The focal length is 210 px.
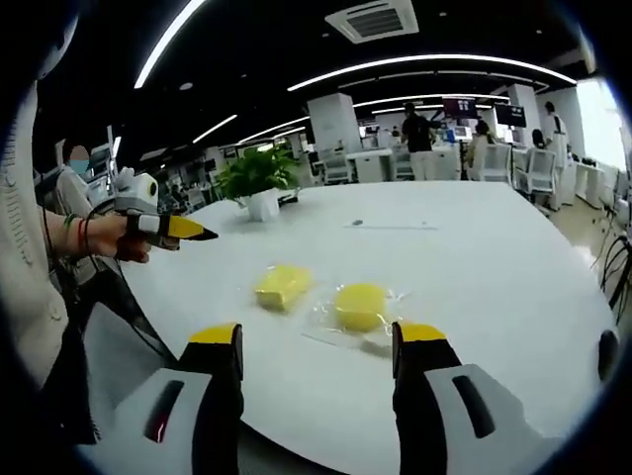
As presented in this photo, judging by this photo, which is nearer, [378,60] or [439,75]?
[378,60]

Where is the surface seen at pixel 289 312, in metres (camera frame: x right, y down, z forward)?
(-0.049, 0.136, 0.362)

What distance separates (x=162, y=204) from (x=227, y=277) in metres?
6.19

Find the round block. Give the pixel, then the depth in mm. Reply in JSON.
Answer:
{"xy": [361, 305], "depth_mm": 290}

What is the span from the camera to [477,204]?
1.944 feet

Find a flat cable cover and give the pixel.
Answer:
[390,226]

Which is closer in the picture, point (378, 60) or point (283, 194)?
point (283, 194)

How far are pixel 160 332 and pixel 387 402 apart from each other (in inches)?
18.29

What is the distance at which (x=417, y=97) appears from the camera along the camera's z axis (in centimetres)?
453.1

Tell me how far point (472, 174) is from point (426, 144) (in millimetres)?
744

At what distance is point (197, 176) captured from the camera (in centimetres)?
549.1

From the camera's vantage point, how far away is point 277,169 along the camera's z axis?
33.54 inches

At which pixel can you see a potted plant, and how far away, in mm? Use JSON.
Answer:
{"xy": [258, 173], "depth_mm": 817}

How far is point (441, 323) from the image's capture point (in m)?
0.25

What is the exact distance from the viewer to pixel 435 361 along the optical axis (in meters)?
0.06

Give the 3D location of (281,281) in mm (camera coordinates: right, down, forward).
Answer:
(-66, 84, 389)

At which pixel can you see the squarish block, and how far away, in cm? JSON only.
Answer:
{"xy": [283, 285], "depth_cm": 37.7}

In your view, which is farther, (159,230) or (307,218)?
(307,218)

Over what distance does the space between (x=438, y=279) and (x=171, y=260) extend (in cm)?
93.2

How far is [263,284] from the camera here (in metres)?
0.39

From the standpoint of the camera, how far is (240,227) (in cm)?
92.7
